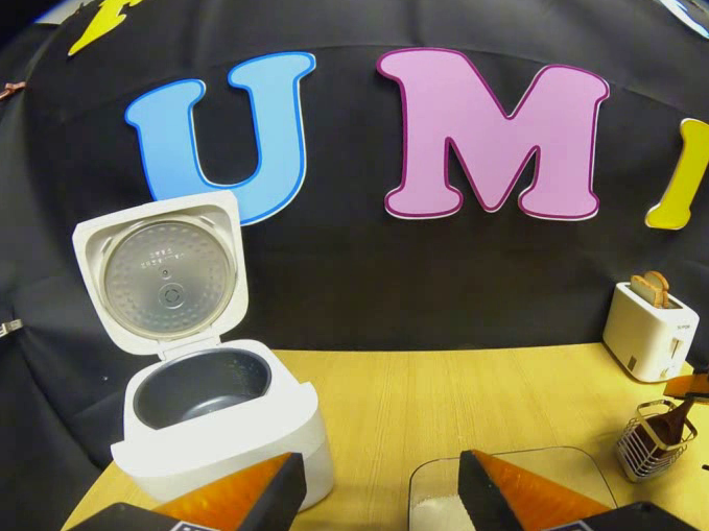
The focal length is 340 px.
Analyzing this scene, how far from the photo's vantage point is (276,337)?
2.173 feet

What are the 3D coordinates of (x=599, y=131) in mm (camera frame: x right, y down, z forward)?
(361, -253, 375)

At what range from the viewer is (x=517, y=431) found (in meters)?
0.402

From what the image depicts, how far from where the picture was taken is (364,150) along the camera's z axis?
0.453 m

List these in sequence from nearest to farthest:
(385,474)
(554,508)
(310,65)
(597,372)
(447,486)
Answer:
(554,508), (447,486), (385,474), (310,65), (597,372)

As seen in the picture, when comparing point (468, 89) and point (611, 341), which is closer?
point (468, 89)

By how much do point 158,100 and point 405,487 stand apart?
0.750 meters

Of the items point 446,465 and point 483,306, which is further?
point 483,306

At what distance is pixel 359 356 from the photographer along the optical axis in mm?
671

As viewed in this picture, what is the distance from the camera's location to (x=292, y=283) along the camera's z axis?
0.584 metres

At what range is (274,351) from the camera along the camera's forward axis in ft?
2.313

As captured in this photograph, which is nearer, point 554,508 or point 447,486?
point 554,508

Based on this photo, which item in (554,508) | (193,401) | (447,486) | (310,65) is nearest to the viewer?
(554,508)

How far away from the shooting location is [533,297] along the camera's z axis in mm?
552

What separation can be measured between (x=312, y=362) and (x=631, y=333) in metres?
0.651

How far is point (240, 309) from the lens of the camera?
51.2 centimetres

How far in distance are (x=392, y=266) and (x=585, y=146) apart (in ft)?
1.272

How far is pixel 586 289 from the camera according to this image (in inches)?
20.83

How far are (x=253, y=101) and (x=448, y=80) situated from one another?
0.894ft

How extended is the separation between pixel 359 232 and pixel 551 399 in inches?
18.03

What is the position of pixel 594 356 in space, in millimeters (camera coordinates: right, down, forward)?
(512, 203, 557)

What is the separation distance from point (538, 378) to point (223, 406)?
563 millimetres

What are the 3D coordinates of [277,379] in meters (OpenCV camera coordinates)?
(-0.100, 0.159, 0.392)
